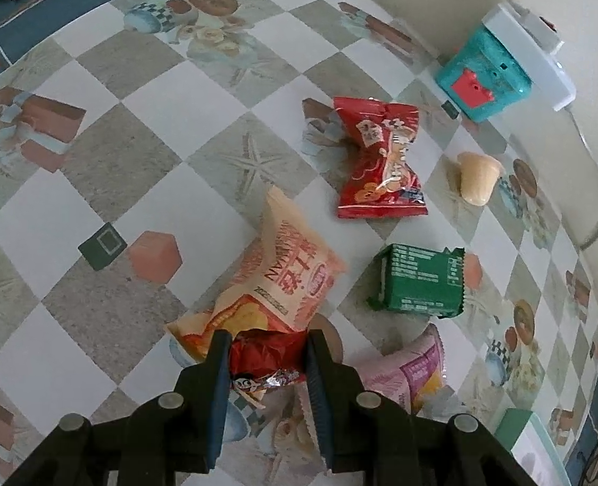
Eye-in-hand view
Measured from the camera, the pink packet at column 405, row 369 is 174 millimetres away.
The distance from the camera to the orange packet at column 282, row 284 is 154 millimetres.
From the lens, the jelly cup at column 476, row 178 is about 248 millimetres away.
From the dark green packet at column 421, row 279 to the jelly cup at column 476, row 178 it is 119 millimetres.
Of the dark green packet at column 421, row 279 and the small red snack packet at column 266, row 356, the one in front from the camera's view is the small red snack packet.
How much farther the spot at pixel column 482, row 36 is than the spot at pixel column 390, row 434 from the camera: 170 millimetres.
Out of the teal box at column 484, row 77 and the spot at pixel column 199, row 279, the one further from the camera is the teal box at column 484, row 77.
